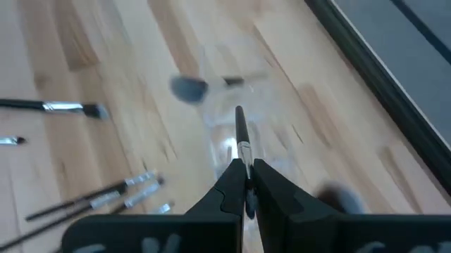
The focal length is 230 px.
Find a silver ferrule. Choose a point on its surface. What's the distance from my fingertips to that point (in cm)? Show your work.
Where the fingertips would meet: pixel (248, 166), depth ~ 10.9 cm
Silver ferrule: pixel (107, 197), depth ~ 24.8 cm
Ahead = object depth - fingertip depth = 24.8 - 10.9 = 13.9 cm
Right of the fingertips ~ -13.9 cm
Down from the fingertips ~ 5.8 cm
Distance = sqrt(ahead**2 + right**2 + down**2) = sqrt(13.9**2 + (-13.9)**2 + 5.8**2) = 20.5 cm
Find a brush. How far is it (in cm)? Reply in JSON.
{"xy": [93, 109], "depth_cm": 27.7}
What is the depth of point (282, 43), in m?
0.33
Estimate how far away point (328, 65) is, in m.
0.32
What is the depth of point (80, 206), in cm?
24.4
